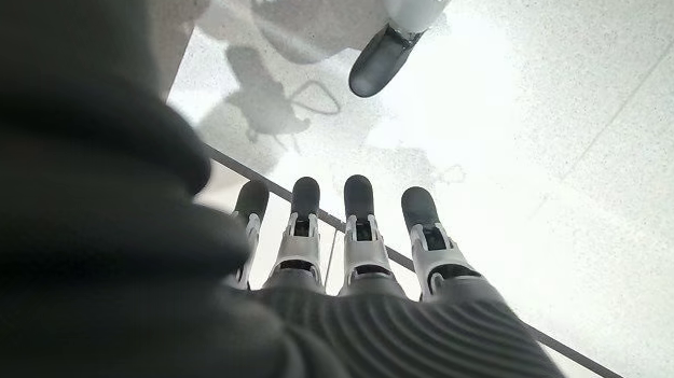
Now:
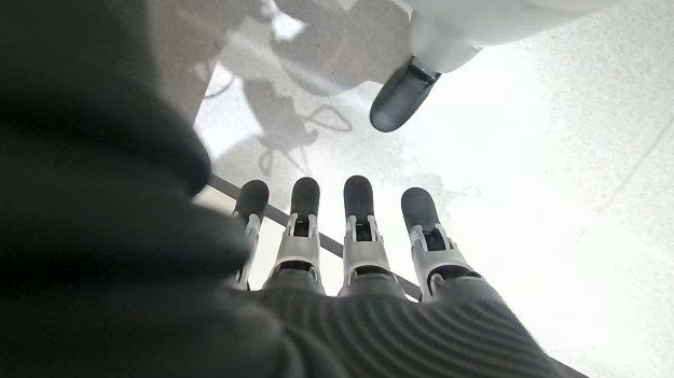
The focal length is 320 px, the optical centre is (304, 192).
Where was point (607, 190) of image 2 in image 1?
[570, 157]
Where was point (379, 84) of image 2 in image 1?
[359, 51]
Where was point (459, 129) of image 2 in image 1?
[434, 96]
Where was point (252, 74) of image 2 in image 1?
[233, 35]
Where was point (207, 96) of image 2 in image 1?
[187, 56]
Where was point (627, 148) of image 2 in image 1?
[590, 117]
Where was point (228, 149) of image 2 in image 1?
[212, 114]
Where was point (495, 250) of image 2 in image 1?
[463, 213]
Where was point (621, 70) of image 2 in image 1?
[589, 41]
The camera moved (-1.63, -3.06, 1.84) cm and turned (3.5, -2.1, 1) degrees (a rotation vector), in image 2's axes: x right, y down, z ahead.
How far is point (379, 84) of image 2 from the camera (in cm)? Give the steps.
Match in image 1: (359, 51)
Lens distortion: small
Corrected for the turn = (359, 51) rotated by (-3.5, 2.1, -1) degrees = (367, 72)
Parallax in x = 367 - 379 = -12 px
Pixels from centre = 367 - 304 = 63 px
Depth = (focal length × move right - pixels from centre × move ahead) / parallax = (320 × (-1.63) - 63 × 1.84) / (-12) = (-521.6 - 115.92) / (-12) = -637.52 / (-12) = 53.1 cm
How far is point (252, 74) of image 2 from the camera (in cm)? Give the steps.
Match in image 1: (233, 35)
Lens distortion: small
Corrected for the turn = (233, 35) rotated by (-3.5, 2.1, -1) degrees = (245, 61)
Parallax in y = 61 - 74 = -13 px
Pixels from centre = 61 - 192 = -131 px
Depth = (focal length × move down - pixels from centre × move ahead) / parallax = (320 × (-3.06) - (-131) × 1.84) / (-13) = (-979.2 - (-241.04)) / (-13) = -738.16 / (-13) = 56.8 cm
